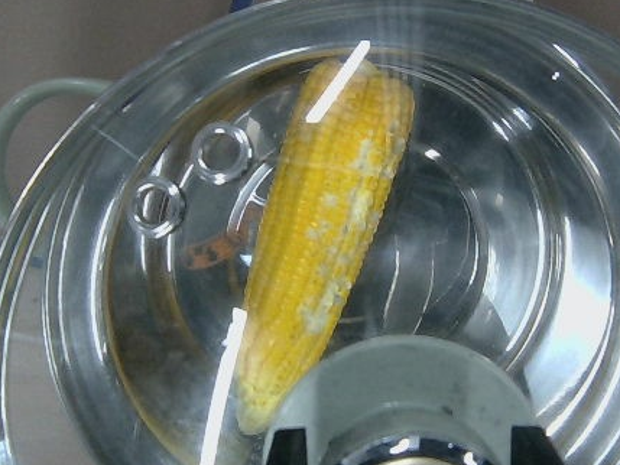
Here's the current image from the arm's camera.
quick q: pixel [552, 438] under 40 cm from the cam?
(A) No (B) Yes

B

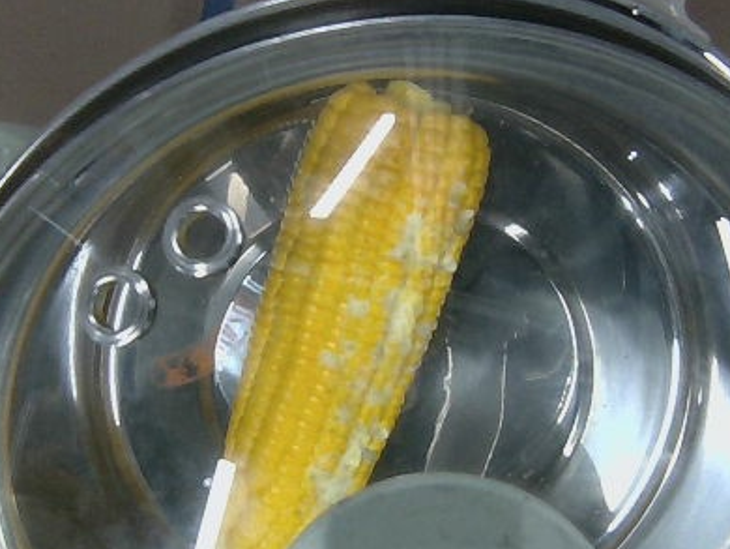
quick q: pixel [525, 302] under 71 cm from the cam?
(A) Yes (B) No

A

